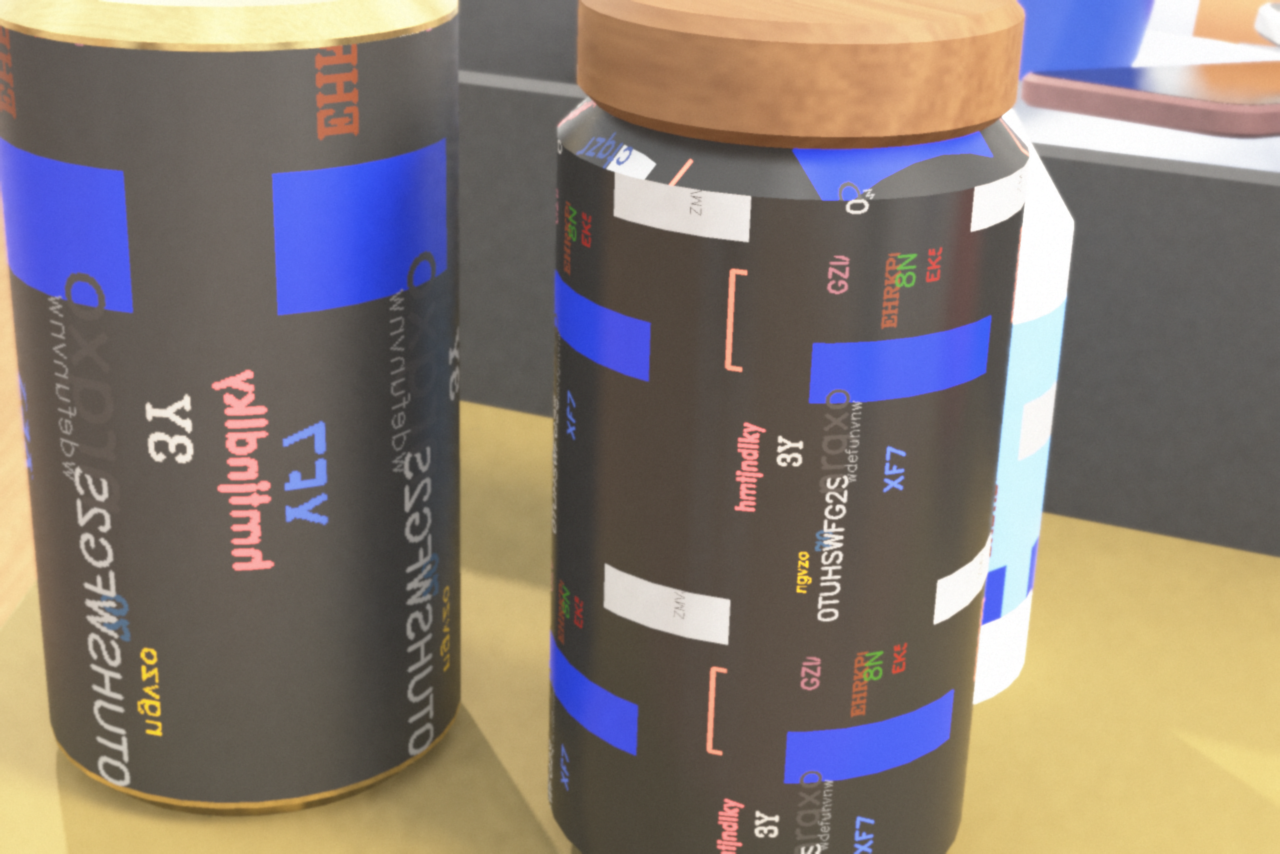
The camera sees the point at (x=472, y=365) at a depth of 46cm.
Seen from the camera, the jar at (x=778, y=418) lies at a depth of 25cm.
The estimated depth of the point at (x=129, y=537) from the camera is 28cm.
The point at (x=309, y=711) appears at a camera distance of 29cm.
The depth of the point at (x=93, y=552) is 29cm.
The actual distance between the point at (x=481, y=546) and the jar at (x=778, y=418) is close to 16cm.
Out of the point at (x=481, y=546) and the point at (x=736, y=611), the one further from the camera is the point at (x=481, y=546).
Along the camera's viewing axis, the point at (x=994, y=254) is 25cm out.
